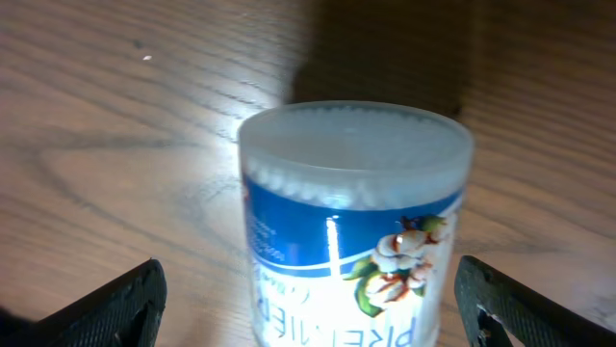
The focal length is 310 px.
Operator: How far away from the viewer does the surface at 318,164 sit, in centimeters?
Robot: 8.3 cm
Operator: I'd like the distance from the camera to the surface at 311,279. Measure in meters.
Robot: 0.086 m
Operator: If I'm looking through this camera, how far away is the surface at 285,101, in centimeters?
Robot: 14.3 cm
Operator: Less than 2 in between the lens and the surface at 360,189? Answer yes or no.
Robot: no
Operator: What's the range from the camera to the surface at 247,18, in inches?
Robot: 5.1 in
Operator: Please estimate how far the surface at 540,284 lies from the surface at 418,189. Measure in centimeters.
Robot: 14.3 cm
